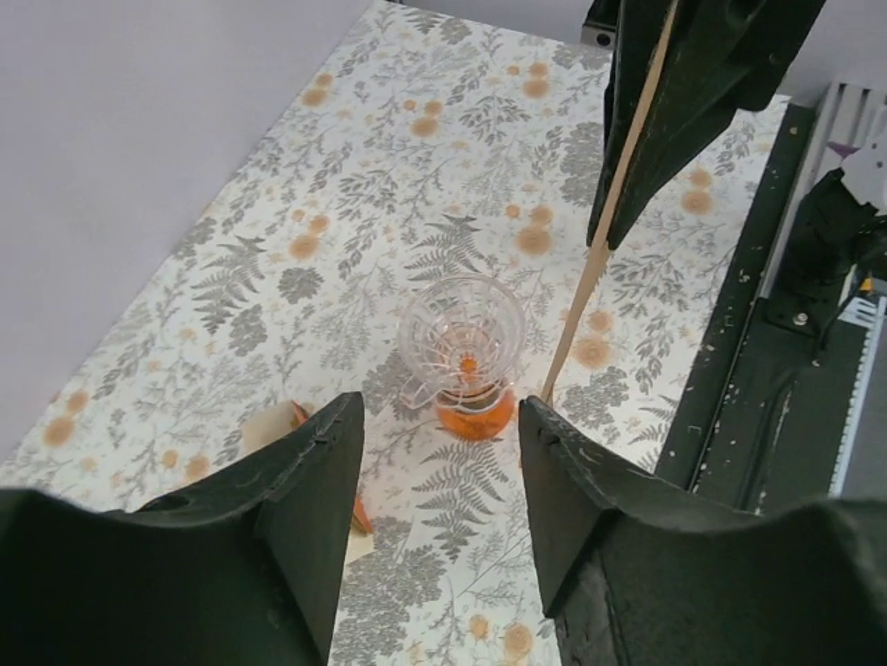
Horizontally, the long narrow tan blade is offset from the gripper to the right.
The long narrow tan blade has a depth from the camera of 19.4 cm.
